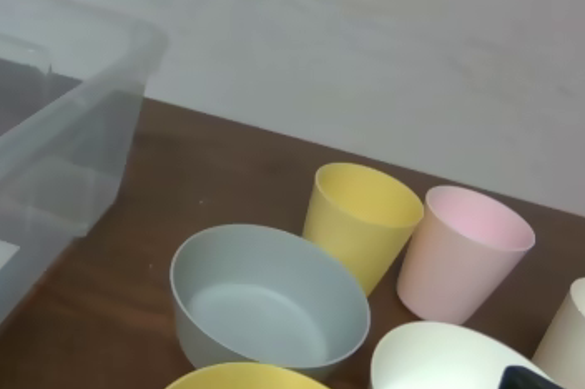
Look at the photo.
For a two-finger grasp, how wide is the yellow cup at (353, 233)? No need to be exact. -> 0.07m
